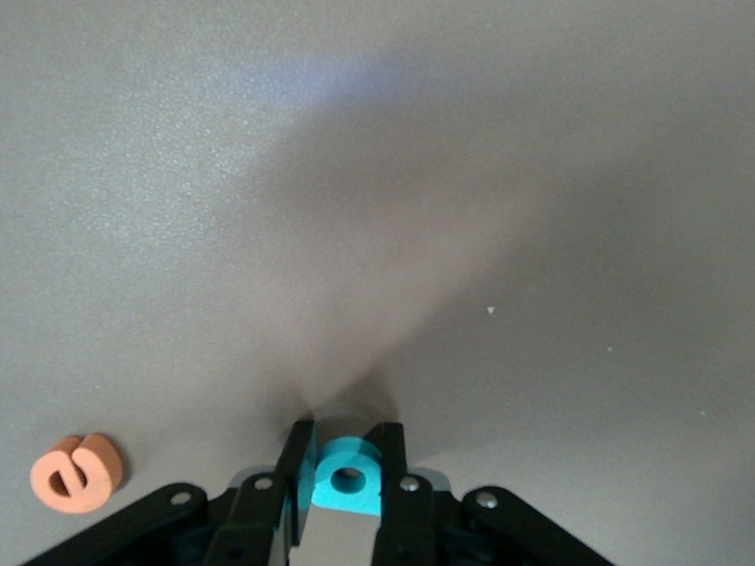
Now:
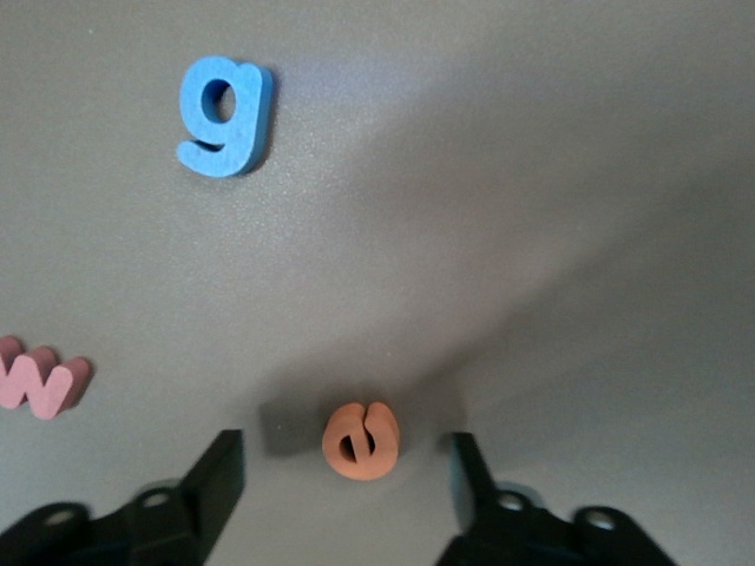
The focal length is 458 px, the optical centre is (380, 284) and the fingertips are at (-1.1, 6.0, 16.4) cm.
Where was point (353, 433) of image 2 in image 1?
[62, 468]
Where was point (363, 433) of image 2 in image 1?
[73, 468]
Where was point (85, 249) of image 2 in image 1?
out of view
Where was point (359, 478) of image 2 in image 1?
[73, 511]
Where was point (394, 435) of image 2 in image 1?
[107, 467]
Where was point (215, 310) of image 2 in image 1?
out of view
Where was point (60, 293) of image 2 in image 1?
out of view
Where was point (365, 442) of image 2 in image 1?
[76, 476]
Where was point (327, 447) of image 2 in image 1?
[36, 483]
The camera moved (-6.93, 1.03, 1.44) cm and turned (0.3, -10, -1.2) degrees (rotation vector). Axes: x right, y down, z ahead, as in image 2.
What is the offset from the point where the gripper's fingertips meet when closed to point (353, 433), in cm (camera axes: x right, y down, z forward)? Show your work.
Match in image 1: (62, 468)
Lens distortion: small
Corrected for the turn = (62, 468) rotated by (-0.3, 10, 1.2) degrees = (165, 448)
Shift in x = 165 − 353 = -188 px
Pixels from centre = 165 − 380 = -215 px
Depth = (focal length × move right − pixels from centre × move ahead) / shift = (458 × (-6.93) − (-215) × 1.44) / (-188) = (-3173.94 − (-309.6)) / (-188) = -2864.34 / (-188) = 15.2 cm
Right of the camera = (x − centre x) × depth / focal length = (353 − 380) × 15.2 / 458 = -0.9 cm
Down from the camera = (y − centre y) × depth / focal length = (433 − 284) × 15.2 / 458 = 4.9 cm
From the fingertips = (right, down, depth) − fingertips = (-0.9, 4.9, 15.2) − (-1.1, 6.0, 16.4) = (0.2, -1.1, -1.2) cm
Between the fingers? maybe
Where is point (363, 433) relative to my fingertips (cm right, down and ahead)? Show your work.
Match in image 1: (73, 468)
Lens distortion: small
Corrected for the turn = (73, 468) rotated by (-0.3, 10, 1.2) degrees = (174, 448)
Shift in x = 174 − 363 = -189 px
Pixels from centre = 174 − 380 = -206 px
Depth = (focal length × move right − pixels from centre × move ahead) / shift = (458 × (-6.93) − (-206) × 1.44) / (-189) = (-3173.94 − (-296.64)) / (-189) = -2877.3 / (-189) = 15.2 cm
Right of the camera = (x − centre x) × depth / focal length = (363 − 380) × 15.2 / 458 = -0.6 cm
Down from the camera = (y − centre y) × depth / focal length = (433 − 284) × 15.2 / 458 = 4.9 cm
From the fingertips = (right, down, depth) − fingertips = (-0.6, 4.9, 15.2) − (-1.1, 6.0, 16.4) = (0.5, -1.1, -1.2) cm
Between the fingers? maybe
